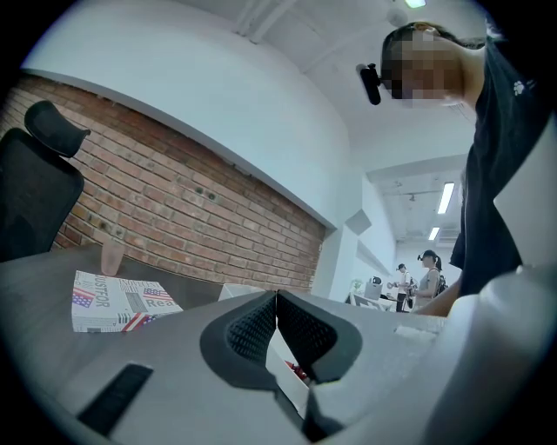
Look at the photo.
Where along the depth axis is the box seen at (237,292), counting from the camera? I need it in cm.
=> It's roughly 43.8 cm from the lens.
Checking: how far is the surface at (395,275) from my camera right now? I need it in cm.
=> The camera is 341.6 cm from the surface at (395,275).
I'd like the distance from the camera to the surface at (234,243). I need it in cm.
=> Roughly 74.8 cm.
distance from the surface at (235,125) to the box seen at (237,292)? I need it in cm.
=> Straight line: 83.0 cm.
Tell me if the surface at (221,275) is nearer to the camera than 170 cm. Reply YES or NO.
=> YES
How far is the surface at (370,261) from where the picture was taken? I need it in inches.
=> Around 91.3 in.
